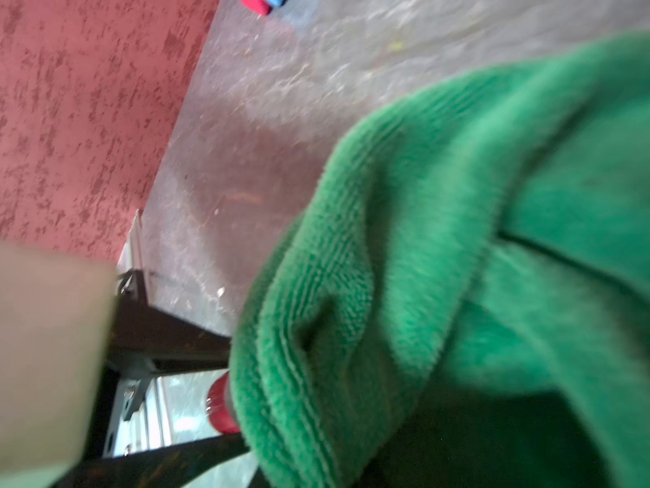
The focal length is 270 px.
farther from viewpoint the surface at (371, 66) vs the surface at (74, 68) ... the surface at (74, 68)
farther from camera (the surface at (202, 223) vs the surface at (167, 223)) ... the surface at (167, 223)
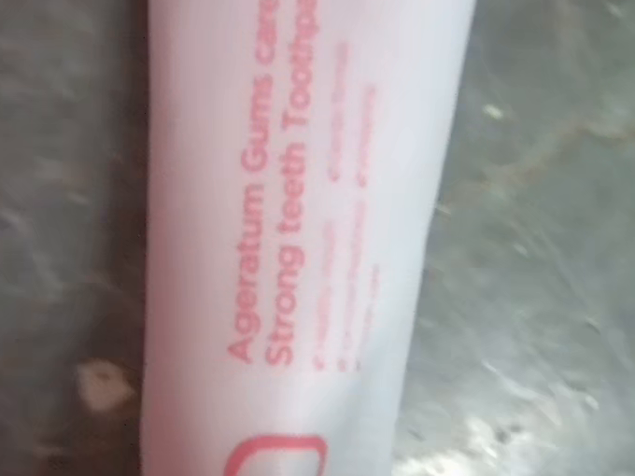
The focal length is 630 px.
farther from viewpoint the surface at (515, 384) vs the surface at (245, 396) ... the surface at (515, 384)
